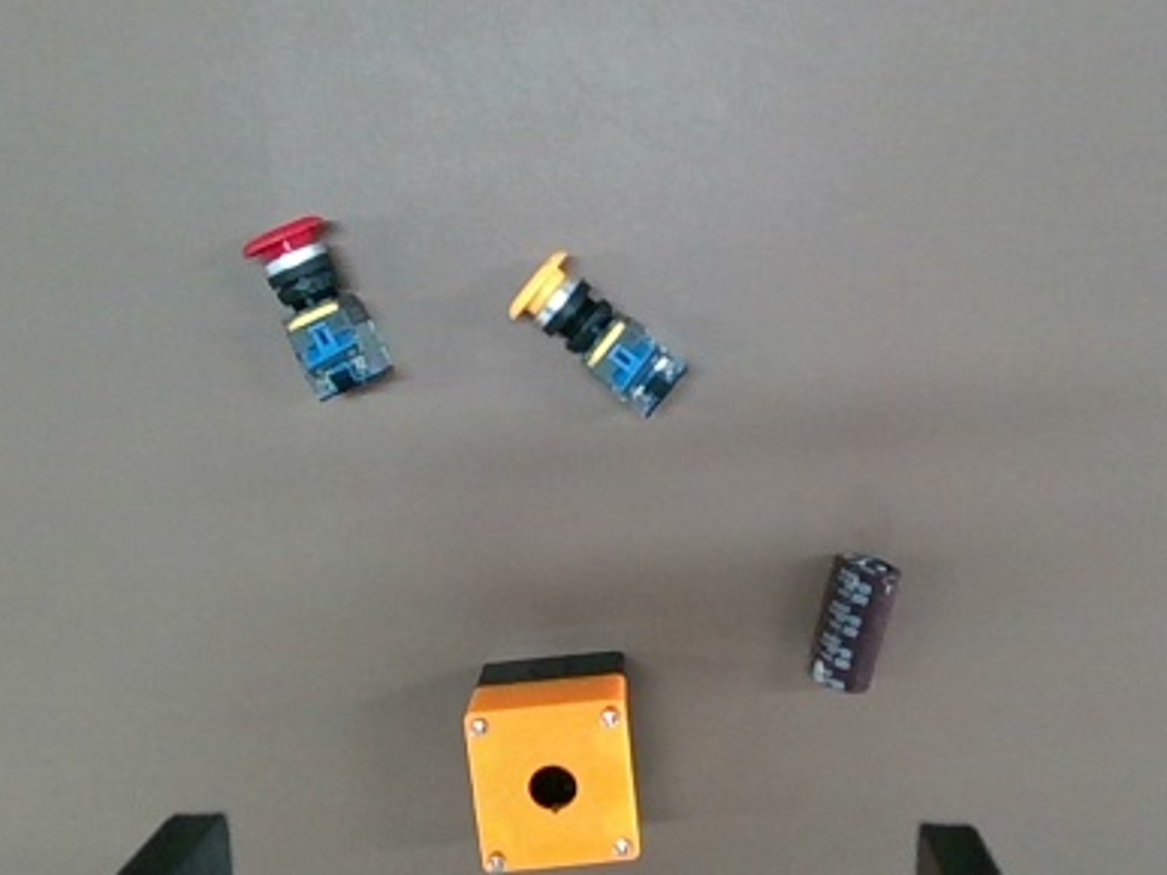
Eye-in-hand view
Prompt: Would a ruler show the orange box as wider than 6.4 inches? Answer yes or no.
Response: No.

Prompt: Please report the distance between the lens and the orange box.
Response: The camera is 20.4 inches from the orange box.

